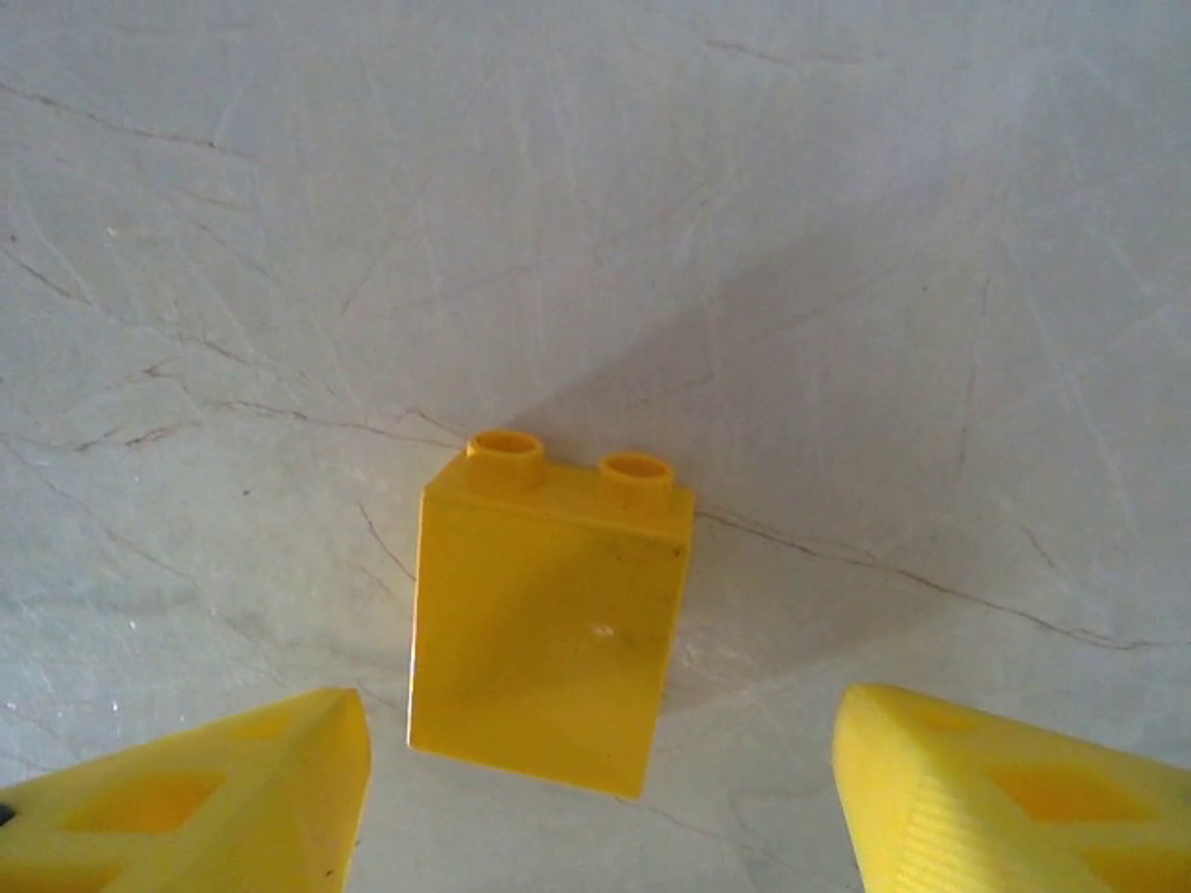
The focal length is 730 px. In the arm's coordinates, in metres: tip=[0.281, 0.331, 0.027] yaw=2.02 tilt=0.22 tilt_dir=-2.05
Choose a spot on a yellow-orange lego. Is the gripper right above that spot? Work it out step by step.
Yellow-orange lego: pixel (551, 566)
Spot straight below the gripper: (598, 724)
Offset right in the image: about -0.004 m
Offset up in the image: about 0.023 m
Image right, in the arm's axes = (cos(yaw), sin(yaw)) = (cos(2.02), sin(2.02)) = (-0.434, 0.901)
Image up, in the arm's axes = (-sin(yaw), cos(yaw)) = (-0.901, -0.434)
Move = offset right * image right + offset up * image up = -0.004 * (-0.434, 0.901) + 0.023 * (-0.901, -0.434) = (-0.019, -0.014) m
Target = tip + move = (0.281, 0.331) + (-0.019, -0.014) = (0.262, 0.317) m
Distance to move = sqrt((-0.019)^2 + (-0.014)^2) = 0.024 m
Lined up (within 0.02 m)? 0.024 >= 0.02, so no
